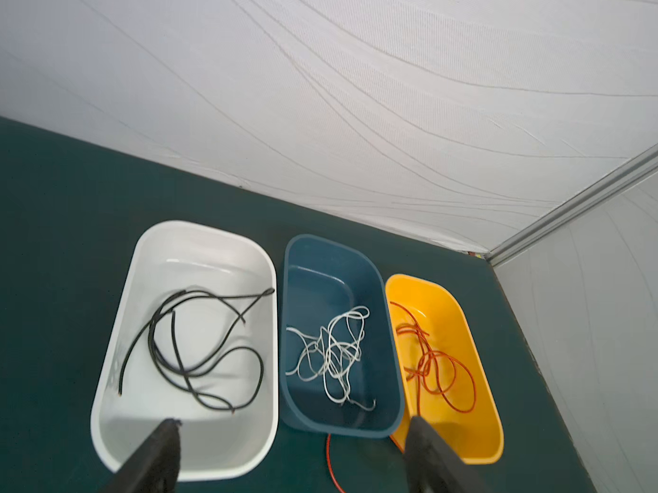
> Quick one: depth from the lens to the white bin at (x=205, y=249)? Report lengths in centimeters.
41.4
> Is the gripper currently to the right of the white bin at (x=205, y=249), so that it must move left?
yes
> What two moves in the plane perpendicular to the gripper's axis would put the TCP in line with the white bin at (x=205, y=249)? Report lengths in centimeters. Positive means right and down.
[-10.5, 8.9]
